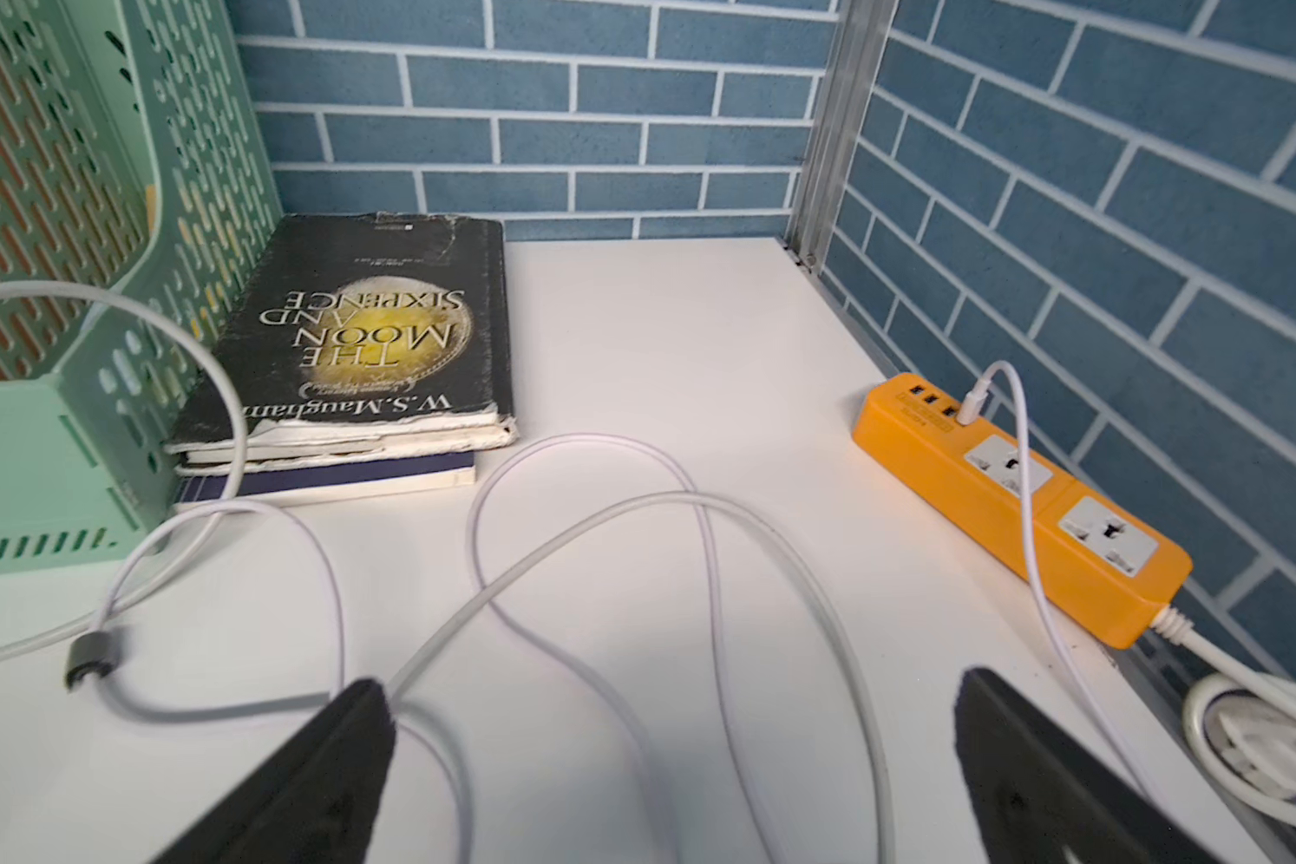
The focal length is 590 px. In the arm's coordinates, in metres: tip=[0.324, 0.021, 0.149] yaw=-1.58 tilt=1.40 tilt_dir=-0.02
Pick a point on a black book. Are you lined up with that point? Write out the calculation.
Black book: at (365, 337)
Where the gripper would land if lowered vertically: below the image
Offset right in the image ≈ -0.161 m
Offset up in the image ≈ 0.229 m
Image right, in the arm's axes = (cos(yaw), sin(yaw)) = (cos(-1.58), sin(-1.58)) = (-0.009, -1.000)
Image up, in the arm's axes = (-sin(yaw), cos(yaw)) = (1.000, -0.009)
Move = offset right × image right + offset up × image up = -0.161 × (-0.009, -1.000) + 0.229 × (1.000, -0.009) = (0.230, 0.159) m
New position = tip + move = (0.324, 0.021) + (0.230, 0.159) = (0.554, 0.180) m
Length of the move = √(0.230² + 0.159²) = 0.280 m
Lined up (within 0.02 m)? 0.280 ≥ 0.02, so no
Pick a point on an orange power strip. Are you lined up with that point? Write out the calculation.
Orange power strip: at (962, 480)
Where the gripper would land if lowered vertically: below the image
Offset right in the image ≈ 0.171 m
Offset up in the image ≈ 0.171 m
Image right, in the arm's axes = (cos(yaw), sin(yaw)) = (cos(-1.58), sin(-1.58)) = (-0.009, -1.000)
Image up, in the arm's axes = (-sin(yaw), cos(yaw)) = (1.000, -0.009)
Move = offset right × image right + offset up × image up = 0.171 × (-0.009, -1.000) + 0.171 × (1.000, -0.009) = (0.169, -0.173) m
New position = tip + move = (0.324, 0.021) + (0.169, -0.173) = (0.493, -0.152) m
Length of the move = √(0.169² + (-0.173)²) = 0.242 m
Lined up (within 0.02 m)? 0.242 ≥ 0.02, so no
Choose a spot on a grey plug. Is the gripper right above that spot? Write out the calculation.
Grey plug: at (86, 649)
Where the gripper would land if lowered vertically: below the image
Offset right in the image ≈ -0.201 m
Offset up in the image ≈ 0.065 m
Image right, in the arm's axes = (cos(yaw), sin(yaw)) = (cos(-1.58), sin(-1.58)) = (-0.009, -1.000)
Image up, in the arm's axes = (-sin(yaw), cos(yaw)) = (1.000, -0.009)
Move = offset right × image right + offset up × image up = -0.201 × (-0.009, -1.000) + 0.065 × (1.000, -0.009) = (0.067, 0.200) m
New position = tip + move = (0.324, 0.021) + (0.067, 0.200) = (0.391, 0.221) m
Length of the move = √(0.067² + 0.200²) = 0.211 m
Lined up (within 0.02 m)? 0.211 ≥ 0.02, so no
